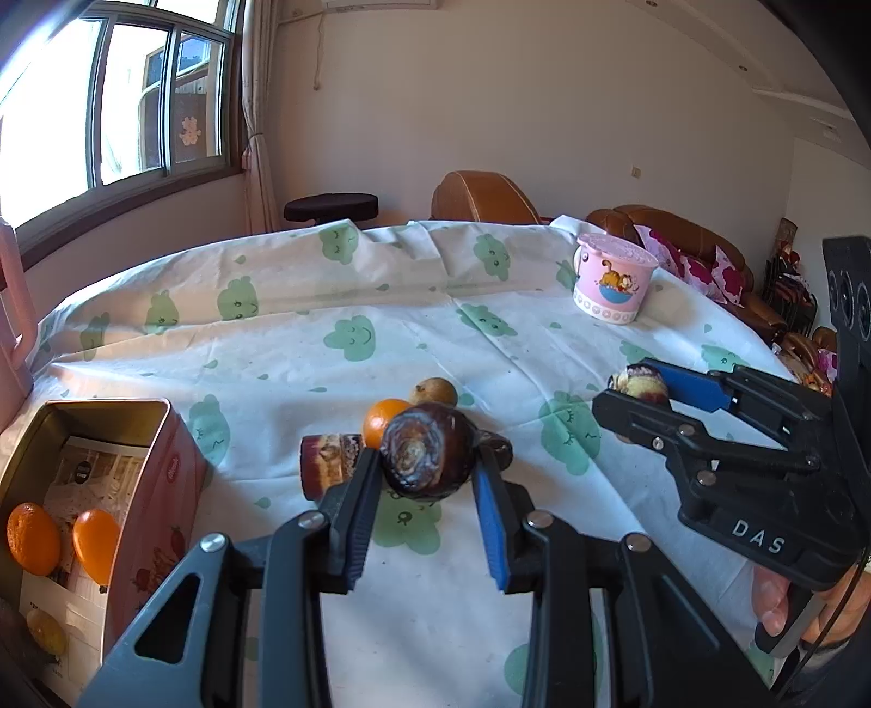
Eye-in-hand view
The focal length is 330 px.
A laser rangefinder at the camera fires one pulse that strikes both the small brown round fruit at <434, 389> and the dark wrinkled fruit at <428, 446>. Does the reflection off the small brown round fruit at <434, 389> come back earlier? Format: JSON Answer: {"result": "no"}
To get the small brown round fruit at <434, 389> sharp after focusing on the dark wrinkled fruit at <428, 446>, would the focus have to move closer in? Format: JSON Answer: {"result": "no"}
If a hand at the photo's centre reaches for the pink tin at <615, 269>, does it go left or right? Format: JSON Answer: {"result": "right"}
